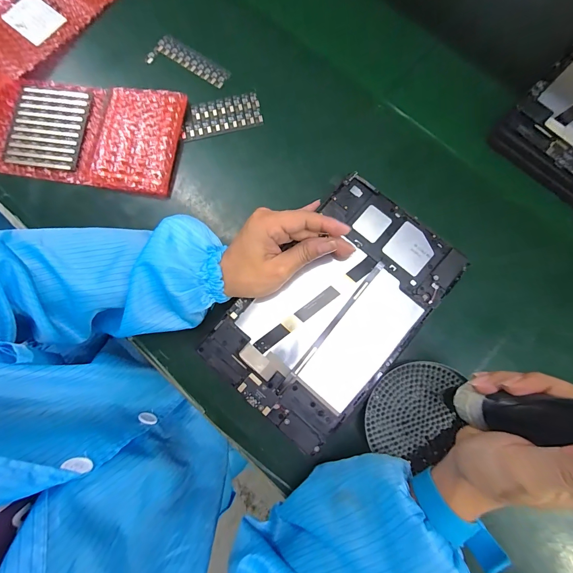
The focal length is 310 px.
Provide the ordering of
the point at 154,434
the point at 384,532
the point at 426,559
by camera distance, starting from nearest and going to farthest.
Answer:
the point at 426,559, the point at 384,532, the point at 154,434

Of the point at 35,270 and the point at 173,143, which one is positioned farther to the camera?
the point at 173,143

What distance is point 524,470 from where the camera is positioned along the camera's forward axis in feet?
0.56

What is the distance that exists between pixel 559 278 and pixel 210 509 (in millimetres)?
428

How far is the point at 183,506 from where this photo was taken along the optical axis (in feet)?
0.99

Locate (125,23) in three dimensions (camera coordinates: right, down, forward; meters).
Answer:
(-0.200, -0.326, 0.385)

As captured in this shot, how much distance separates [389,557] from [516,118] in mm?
423

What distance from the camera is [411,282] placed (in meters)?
0.30

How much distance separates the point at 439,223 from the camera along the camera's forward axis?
34.0 centimetres

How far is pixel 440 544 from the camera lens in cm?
20.1

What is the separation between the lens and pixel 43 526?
0.594ft

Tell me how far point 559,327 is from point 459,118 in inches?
9.75

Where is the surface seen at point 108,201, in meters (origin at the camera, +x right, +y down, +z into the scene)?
(-0.202, -0.097, 0.352)

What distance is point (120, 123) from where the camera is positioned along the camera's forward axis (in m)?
0.35

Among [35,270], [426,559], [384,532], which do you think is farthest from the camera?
[35,270]

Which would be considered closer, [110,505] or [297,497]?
[110,505]

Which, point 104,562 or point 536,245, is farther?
point 536,245

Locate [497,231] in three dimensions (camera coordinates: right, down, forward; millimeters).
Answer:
(228, -60, 337)

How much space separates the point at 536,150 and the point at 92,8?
53.9cm

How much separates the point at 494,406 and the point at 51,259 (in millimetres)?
368

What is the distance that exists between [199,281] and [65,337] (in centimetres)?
15.2

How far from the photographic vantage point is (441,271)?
0.30 metres

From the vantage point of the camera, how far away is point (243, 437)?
31.0 centimetres
